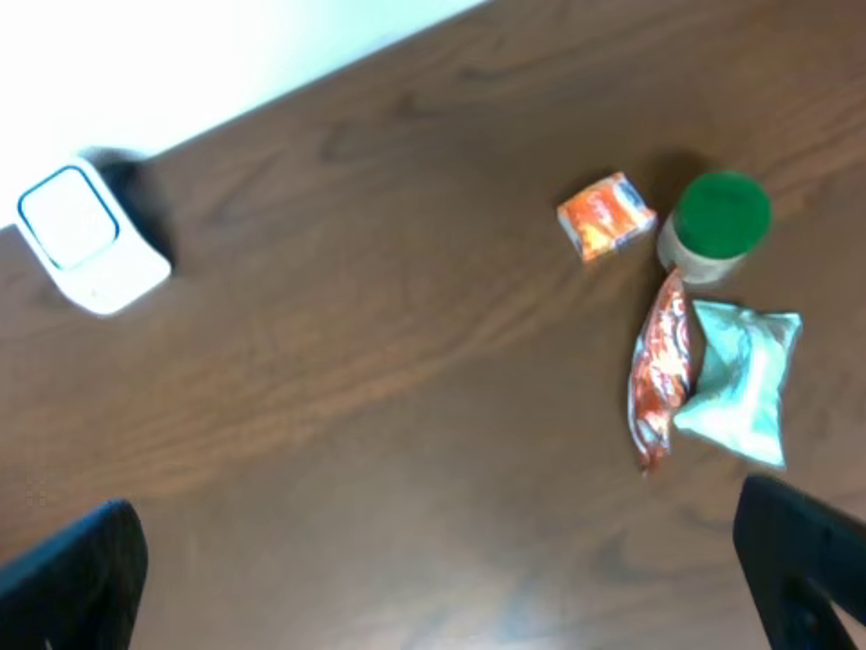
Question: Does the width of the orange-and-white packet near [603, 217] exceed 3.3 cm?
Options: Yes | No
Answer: Yes

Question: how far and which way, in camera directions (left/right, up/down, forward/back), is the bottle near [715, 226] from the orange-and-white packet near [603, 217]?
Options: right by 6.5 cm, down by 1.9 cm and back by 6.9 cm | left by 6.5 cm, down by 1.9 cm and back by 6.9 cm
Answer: right by 6.5 cm, down by 1.9 cm and back by 6.9 cm

